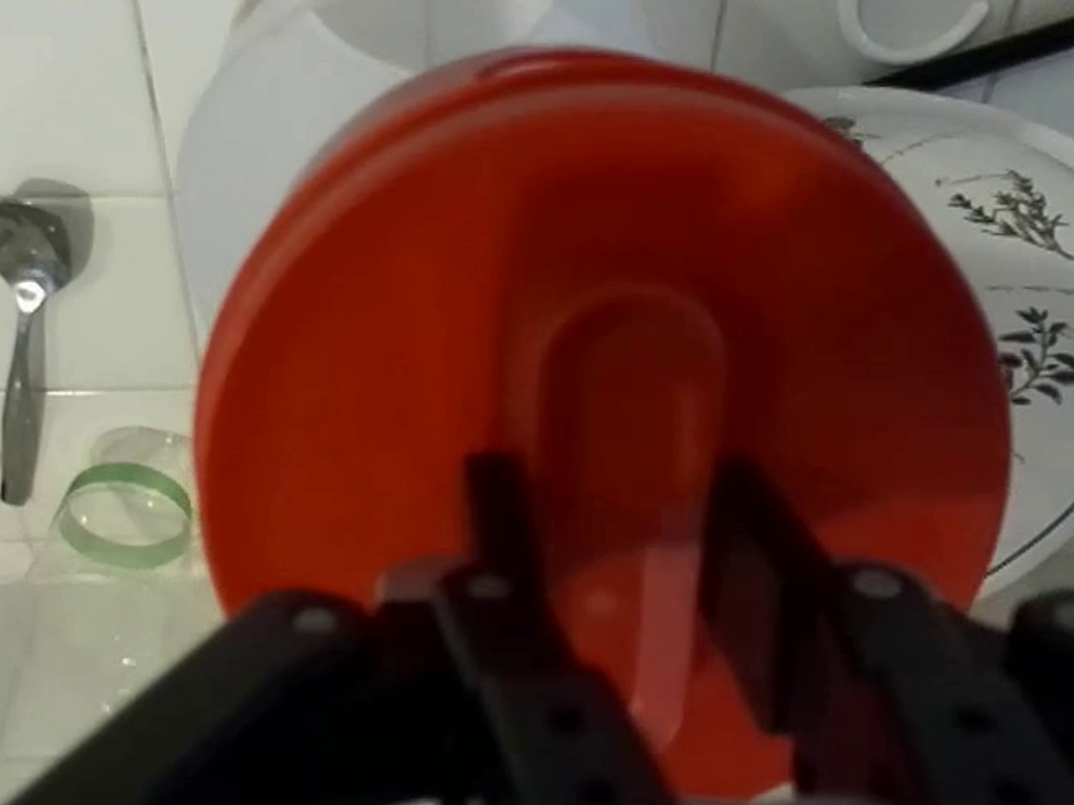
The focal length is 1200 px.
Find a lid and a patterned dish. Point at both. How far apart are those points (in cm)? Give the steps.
Lid: at (588, 273), depth ~ 15.0 cm
Patterned dish: at (1053, 232), depth ~ 46.9 cm
Offset in the image plane ~ 23.8 cm
Depth offset = 46.9 - 15.0 = 31.9 cm
Total distance = sqrt(offset in the image plane**2 + depth offset**2) = sqrt(23.8**2 + 31.9**2) = 39.8 cm
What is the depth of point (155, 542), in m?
0.622
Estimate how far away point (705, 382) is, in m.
0.148
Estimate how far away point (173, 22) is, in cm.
46.0
